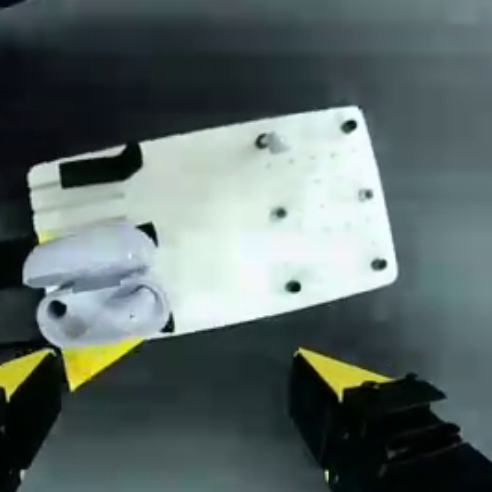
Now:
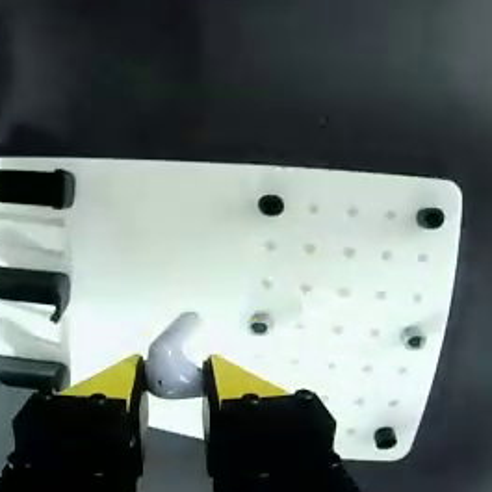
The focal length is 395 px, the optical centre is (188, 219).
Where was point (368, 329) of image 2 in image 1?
[339, 200]
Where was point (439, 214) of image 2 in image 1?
[353, 122]
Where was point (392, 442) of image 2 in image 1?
[383, 265]
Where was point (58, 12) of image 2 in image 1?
[68, 50]
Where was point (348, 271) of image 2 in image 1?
[316, 169]
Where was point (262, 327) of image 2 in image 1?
[282, 213]
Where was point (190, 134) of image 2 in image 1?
[197, 115]
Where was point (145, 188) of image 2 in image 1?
[180, 152]
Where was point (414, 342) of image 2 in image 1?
[368, 196]
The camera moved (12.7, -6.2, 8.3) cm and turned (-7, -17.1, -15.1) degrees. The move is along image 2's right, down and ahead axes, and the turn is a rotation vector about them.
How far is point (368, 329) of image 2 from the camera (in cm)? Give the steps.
In image 1: (339, 200)
Lens distortion: too large to triangulate
Estimated depth ≈ 17.9 cm
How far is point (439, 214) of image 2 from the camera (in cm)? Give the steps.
In image 1: (353, 122)
Lens distortion: too large to triangulate
Estimated depth ≈ 15.9 cm
